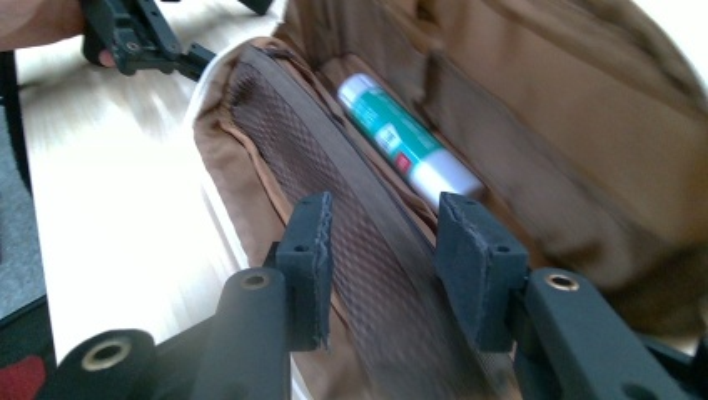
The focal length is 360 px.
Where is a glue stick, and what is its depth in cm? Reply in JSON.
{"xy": [428, 167], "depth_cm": 17.2}
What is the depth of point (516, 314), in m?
0.070
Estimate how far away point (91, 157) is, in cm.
24.3
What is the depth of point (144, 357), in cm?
5.4
